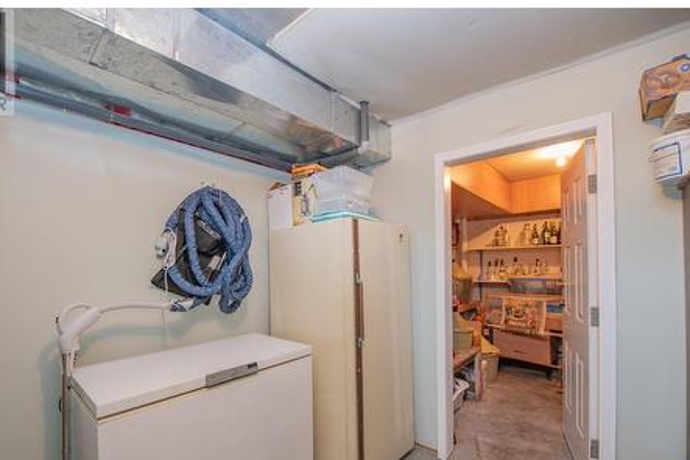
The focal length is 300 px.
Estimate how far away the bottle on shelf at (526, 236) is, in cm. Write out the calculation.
Endpoints: (526, 222), (525, 246)
Physical size ≈ 32.8 cm
Apparent size = √((526 − 525)² + (246 − 222)²) = 24 px
Distance = focal length × physical size ÷ apparent size = 300 × 32.8 ÷ 24 = 410.0 cm
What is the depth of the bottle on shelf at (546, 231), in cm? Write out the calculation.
Endpoints: (545, 221), (545, 244)
Physical size ≈ 30.4 cm
Apparent size = 244 − 221 = 23 px
Distance = focal length × physical size ÷ apparent size = 300 × 30.4 ÷ 23 = 396.5 cm
